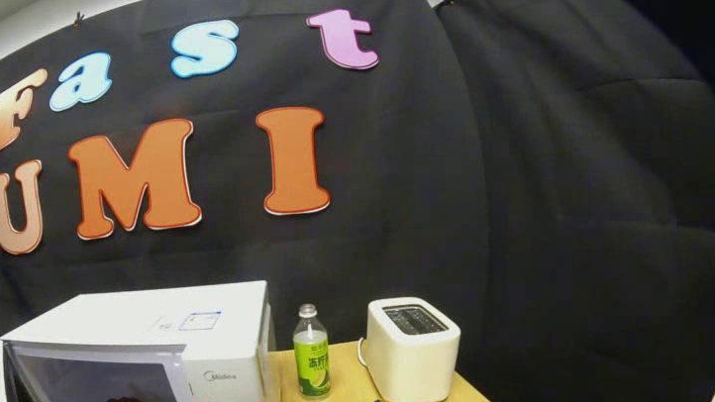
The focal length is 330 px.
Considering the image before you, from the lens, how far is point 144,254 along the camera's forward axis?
0.624 m

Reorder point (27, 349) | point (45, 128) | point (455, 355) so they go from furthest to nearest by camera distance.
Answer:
point (45, 128) → point (455, 355) → point (27, 349)

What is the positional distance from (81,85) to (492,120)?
116.0cm

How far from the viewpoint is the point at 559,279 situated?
2.082 feet

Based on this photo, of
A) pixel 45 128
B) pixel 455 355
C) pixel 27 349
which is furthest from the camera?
pixel 45 128

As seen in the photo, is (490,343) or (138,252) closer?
(138,252)

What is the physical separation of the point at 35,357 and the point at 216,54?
865 millimetres

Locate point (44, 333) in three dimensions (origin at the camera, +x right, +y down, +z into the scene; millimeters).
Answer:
(-409, 173, 223)

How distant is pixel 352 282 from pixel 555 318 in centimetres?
54.2

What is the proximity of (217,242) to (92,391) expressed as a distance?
0.476 meters

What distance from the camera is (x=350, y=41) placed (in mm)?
810

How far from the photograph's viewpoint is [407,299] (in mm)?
591

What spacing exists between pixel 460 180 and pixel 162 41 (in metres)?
0.942

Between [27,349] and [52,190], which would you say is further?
[52,190]

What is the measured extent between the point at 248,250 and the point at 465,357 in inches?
29.77

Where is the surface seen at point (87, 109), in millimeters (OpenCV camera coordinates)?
(-687, -345, 595)

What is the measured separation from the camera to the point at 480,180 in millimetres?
877

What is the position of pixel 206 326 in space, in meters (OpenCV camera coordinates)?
(-0.170, 0.158, 0.301)

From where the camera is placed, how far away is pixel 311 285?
0.733 m

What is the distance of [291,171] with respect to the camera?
73.7 centimetres

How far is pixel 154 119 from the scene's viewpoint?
652mm

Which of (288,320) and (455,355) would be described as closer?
(455,355)

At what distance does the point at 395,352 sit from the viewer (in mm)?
419
